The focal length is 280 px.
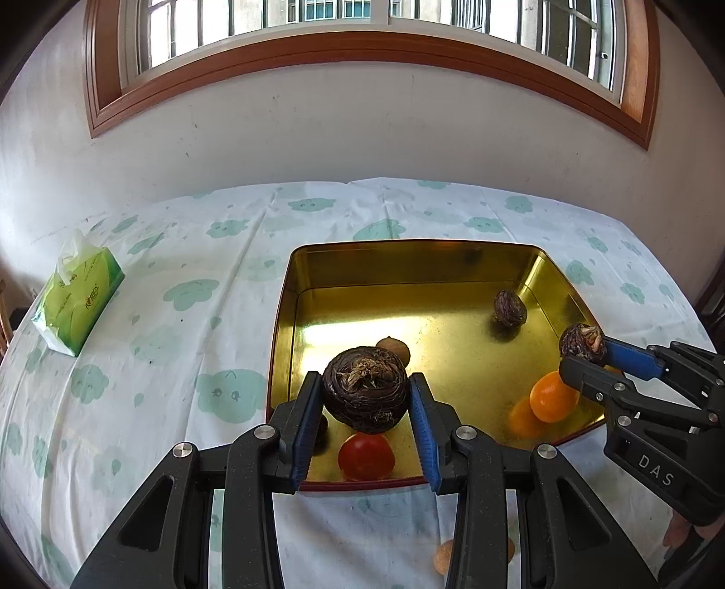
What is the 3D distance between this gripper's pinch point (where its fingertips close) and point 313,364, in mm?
81

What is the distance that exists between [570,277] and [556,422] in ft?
0.69

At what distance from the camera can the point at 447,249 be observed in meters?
0.23

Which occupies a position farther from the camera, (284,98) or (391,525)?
(284,98)

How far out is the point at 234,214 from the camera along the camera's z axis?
14.30 inches

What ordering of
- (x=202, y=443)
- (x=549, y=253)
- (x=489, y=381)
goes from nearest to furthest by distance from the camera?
1. (x=202, y=443)
2. (x=489, y=381)
3. (x=549, y=253)

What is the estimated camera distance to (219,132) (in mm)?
455

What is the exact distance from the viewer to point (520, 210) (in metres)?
0.39

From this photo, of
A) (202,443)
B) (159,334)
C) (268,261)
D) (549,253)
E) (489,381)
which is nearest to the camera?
(202,443)

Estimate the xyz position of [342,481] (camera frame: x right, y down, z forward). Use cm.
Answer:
(-1.3, 10.5, 14.4)

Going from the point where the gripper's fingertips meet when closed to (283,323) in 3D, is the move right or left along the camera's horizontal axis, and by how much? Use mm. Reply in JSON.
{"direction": "left", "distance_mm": 53}

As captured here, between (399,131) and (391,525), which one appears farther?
(399,131)

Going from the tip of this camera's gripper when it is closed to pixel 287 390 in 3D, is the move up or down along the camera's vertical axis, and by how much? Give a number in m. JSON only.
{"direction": "down", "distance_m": 0.021}

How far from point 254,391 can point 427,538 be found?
0.15 meters

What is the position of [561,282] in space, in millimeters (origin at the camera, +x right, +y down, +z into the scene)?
(178, -22, 206)

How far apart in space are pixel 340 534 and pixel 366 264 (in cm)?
20.5

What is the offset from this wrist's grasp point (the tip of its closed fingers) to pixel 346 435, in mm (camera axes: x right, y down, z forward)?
(-11, 48, 34)

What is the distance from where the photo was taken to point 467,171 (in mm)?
530

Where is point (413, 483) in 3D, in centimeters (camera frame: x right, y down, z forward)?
(2.2, 8.0, 10.7)

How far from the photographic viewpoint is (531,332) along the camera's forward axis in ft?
0.73

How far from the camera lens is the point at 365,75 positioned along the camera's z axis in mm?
396

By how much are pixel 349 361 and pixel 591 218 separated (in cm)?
60.8

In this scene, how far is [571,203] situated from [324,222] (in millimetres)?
662

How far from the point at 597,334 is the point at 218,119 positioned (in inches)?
27.15

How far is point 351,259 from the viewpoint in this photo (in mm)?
233

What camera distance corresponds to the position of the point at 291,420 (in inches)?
3.22

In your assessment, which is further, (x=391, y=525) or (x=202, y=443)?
(x=202, y=443)
